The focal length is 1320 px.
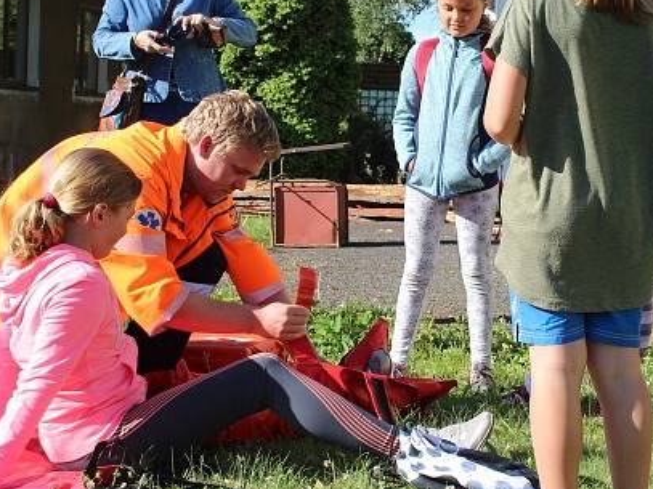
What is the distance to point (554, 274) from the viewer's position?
2972 mm

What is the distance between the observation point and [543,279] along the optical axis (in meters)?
2.98

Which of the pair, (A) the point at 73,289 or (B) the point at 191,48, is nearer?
(A) the point at 73,289

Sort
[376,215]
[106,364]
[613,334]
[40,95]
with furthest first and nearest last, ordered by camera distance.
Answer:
[40,95] > [376,215] > [106,364] > [613,334]

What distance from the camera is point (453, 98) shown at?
5255mm

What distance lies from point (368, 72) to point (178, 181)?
72.2 feet

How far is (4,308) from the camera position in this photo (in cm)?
359

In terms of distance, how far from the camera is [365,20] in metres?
25.2

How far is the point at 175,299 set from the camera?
3.74 m

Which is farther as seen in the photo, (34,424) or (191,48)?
(191,48)

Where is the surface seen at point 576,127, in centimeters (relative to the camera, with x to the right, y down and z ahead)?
(57, -27, 298)

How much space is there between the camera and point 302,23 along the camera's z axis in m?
19.8

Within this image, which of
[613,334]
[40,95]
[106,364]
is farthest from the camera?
[40,95]

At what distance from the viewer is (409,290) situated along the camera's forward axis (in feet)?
17.2

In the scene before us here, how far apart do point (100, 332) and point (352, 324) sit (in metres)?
2.59

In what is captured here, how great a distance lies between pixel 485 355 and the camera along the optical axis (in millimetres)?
5155

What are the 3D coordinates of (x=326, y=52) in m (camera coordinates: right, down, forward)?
(0.00, -2.90, 19.91)

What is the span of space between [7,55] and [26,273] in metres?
17.2

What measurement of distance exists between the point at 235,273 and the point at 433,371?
4.66 ft

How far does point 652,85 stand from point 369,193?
43.2 ft

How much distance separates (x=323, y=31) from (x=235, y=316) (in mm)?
16421

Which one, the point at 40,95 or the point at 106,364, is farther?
the point at 40,95

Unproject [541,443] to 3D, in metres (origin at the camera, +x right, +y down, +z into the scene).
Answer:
(0.50, 0.46, 3.04)
